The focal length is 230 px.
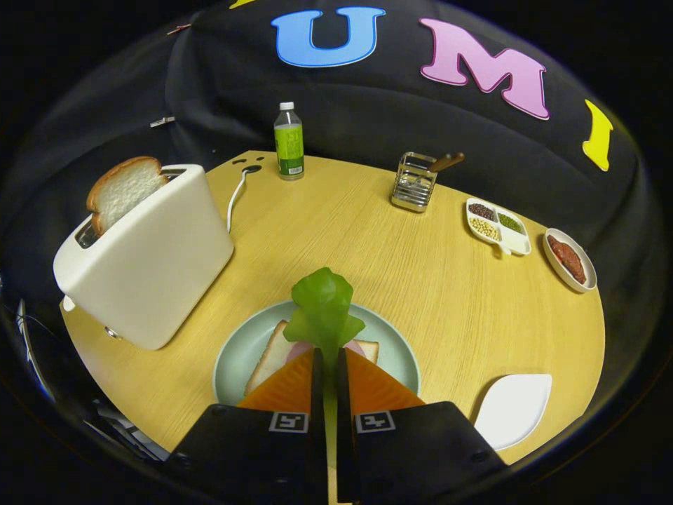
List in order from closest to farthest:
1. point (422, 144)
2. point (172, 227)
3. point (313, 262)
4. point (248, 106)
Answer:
point (172, 227)
point (313, 262)
point (422, 144)
point (248, 106)

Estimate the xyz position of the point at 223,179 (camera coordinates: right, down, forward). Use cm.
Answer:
(-30.0, -22.6, 53.7)

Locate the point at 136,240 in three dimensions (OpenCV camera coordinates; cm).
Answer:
(-17.3, -1.4, 14.3)

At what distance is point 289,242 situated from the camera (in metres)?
0.355

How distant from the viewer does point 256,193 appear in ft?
1.564

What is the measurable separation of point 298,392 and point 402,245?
31.5 cm

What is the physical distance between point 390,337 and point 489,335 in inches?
5.93

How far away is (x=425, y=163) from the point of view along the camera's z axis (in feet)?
1.429

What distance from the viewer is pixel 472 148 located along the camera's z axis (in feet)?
1.542

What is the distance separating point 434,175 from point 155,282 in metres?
0.450

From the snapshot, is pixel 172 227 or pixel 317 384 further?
pixel 172 227

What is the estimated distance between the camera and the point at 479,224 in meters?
0.398

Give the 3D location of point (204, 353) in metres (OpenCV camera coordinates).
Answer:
(-0.150, 0.130, 0.206)

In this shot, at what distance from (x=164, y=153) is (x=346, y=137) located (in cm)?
67.8

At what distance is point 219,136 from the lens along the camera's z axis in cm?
69.4

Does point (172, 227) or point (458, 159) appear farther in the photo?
point (458, 159)

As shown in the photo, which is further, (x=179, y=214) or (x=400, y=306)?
(x=400, y=306)

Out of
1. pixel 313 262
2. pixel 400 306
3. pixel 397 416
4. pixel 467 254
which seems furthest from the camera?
pixel 467 254

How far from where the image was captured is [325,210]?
0.429 m

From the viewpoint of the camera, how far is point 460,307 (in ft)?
0.898

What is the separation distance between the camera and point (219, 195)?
47.0 cm

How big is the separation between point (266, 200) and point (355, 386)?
44.0 cm

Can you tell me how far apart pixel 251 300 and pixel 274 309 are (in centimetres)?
5.4
